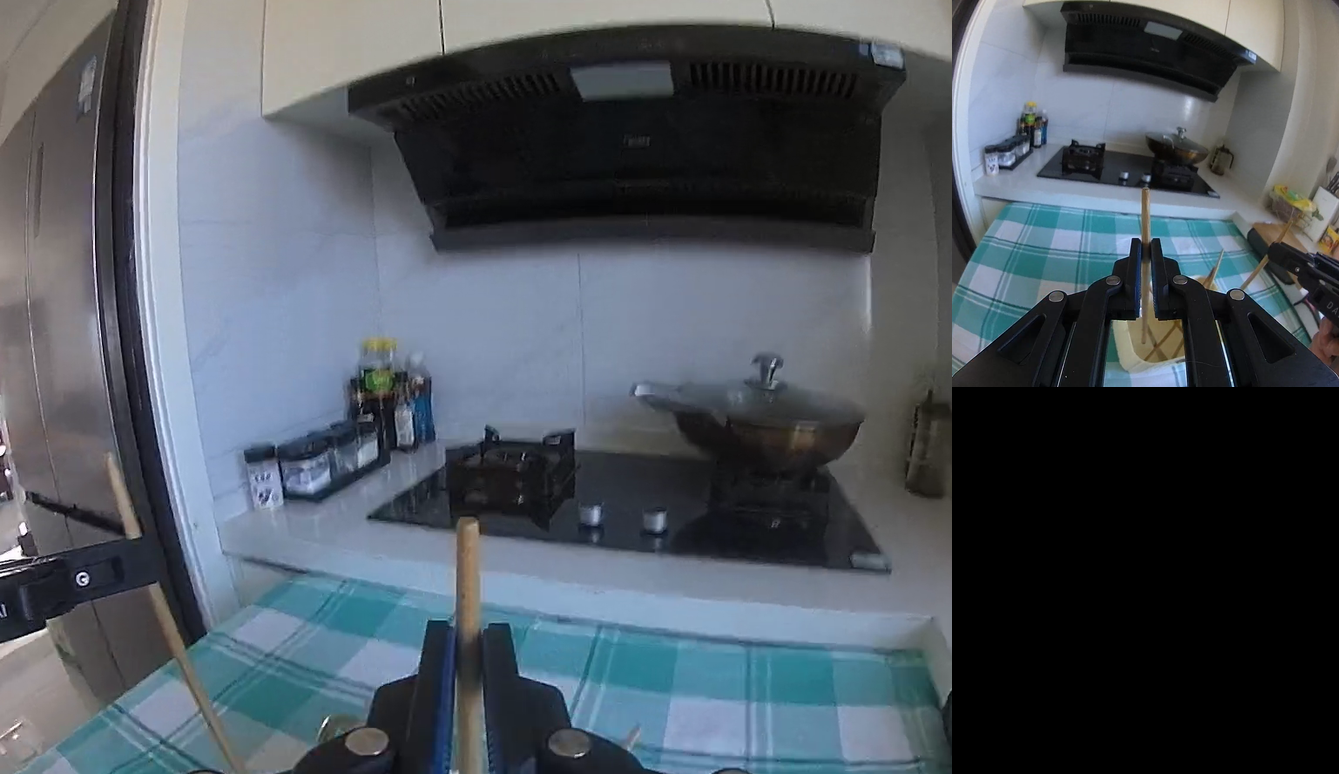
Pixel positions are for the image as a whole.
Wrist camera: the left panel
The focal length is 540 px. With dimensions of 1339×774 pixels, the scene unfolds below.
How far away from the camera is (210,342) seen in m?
0.801

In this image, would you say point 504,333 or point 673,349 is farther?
point 504,333

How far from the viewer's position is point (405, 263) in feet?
4.046

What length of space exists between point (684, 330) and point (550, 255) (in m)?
0.317

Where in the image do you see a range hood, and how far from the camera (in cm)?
(632,144), 84.7 cm

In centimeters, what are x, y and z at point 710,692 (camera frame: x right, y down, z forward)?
(23.3, 28.4, 42.0)

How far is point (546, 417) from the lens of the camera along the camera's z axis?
1163 millimetres

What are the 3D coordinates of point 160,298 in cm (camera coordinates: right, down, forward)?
(-46.6, -15.5, 70.2)

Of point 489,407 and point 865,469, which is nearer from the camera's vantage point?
point 865,469

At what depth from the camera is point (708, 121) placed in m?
0.773

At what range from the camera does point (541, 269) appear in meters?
1.116

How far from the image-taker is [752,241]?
0.938m

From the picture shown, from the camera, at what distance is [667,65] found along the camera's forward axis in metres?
0.666

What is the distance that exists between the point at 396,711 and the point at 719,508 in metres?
0.751

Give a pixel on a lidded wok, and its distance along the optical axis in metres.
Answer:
(770,415), 0.627 metres

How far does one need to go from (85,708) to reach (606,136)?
222.2cm

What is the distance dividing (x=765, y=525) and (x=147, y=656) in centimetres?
125.0

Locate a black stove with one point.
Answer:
[649,502]

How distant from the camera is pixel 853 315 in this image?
869 millimetres

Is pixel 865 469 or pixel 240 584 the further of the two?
pixel 865 469
